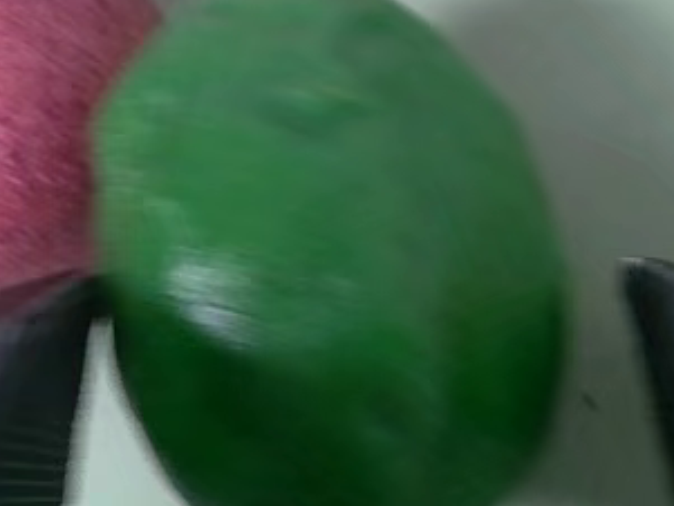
camera proximity the spot at (298, 439) vs the spot at (45, 54) ... spot at (298, 439)
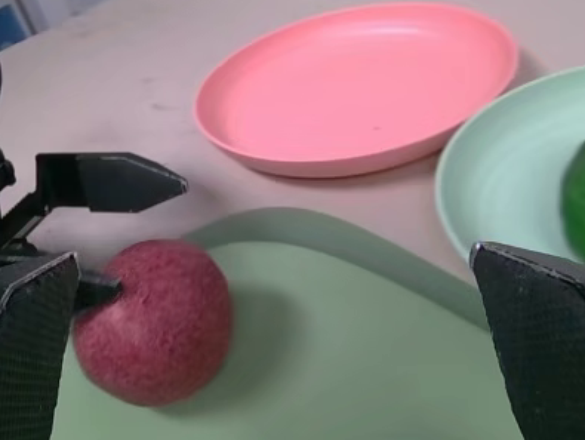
camera proximity the spot at (40, 403) vs the spot at (221, 98) ... spot at (40, 403)
